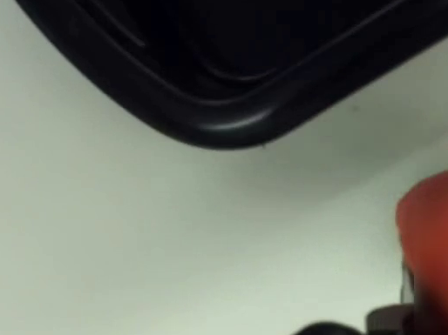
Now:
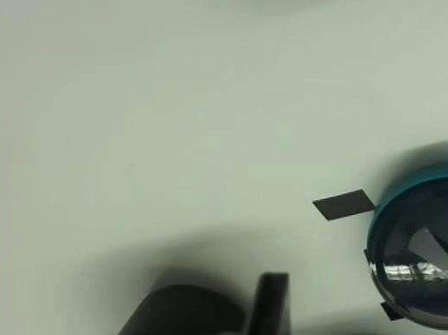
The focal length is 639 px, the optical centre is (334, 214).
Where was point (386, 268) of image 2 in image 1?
out of view
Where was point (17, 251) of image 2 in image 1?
out of view
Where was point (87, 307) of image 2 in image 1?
out of view
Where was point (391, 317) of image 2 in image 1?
out of view
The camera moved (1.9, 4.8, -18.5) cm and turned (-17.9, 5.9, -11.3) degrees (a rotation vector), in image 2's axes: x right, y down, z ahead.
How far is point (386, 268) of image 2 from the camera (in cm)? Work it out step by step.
Same point in image 1: out of view, so can't triangulate
Depth by eye ~ 42.2 cm
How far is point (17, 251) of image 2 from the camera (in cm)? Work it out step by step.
Same point in image 1: out of view, so can't triangulate
Depth by eye ~ 50.5 cm
